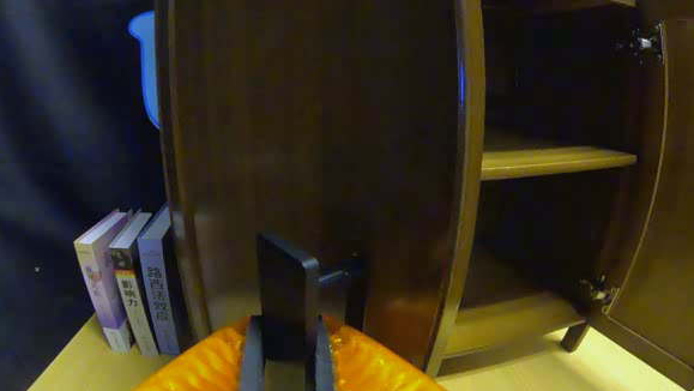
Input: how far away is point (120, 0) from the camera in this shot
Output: 0.586 m.
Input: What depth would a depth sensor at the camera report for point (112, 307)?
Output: 0.507 m.
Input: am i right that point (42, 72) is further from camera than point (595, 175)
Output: Yes.
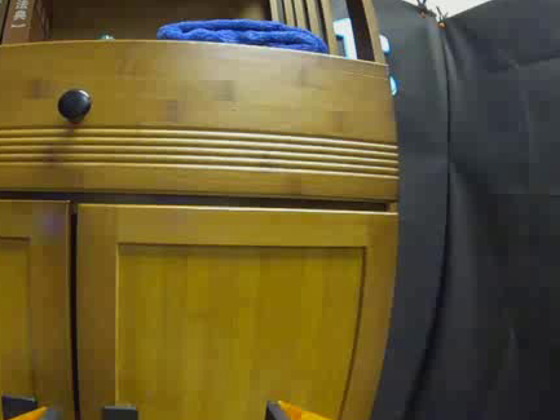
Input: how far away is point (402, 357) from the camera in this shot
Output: 1.100 m.
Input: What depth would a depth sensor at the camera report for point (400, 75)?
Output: 1.239 m.
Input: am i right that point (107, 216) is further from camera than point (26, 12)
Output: No.
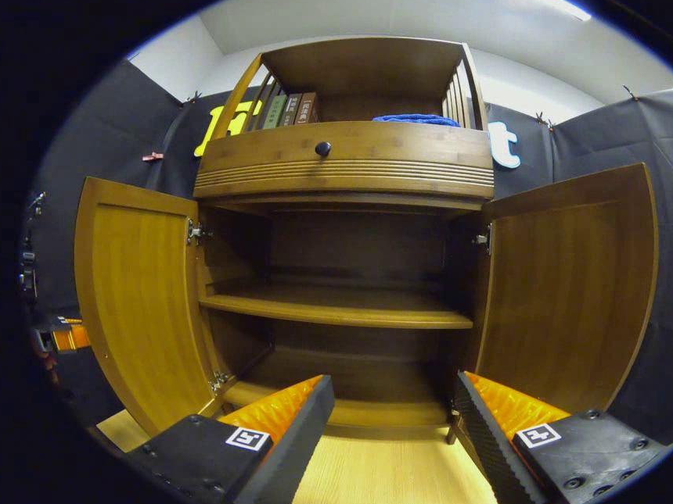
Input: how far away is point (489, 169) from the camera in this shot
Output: 0.349 m.
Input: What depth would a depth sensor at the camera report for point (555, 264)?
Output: 0.187 m.
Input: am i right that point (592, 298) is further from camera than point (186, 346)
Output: No.
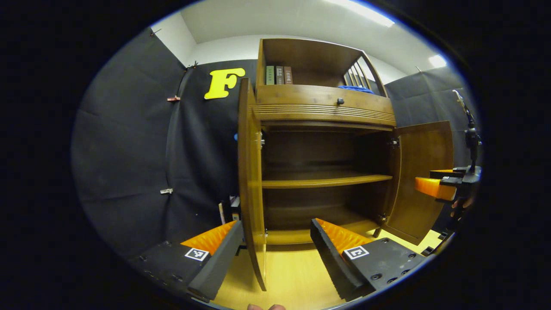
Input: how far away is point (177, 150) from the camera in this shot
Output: 0.795 m.
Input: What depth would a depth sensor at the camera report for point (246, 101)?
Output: 0.149 m.
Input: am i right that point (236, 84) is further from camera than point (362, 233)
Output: Yes.
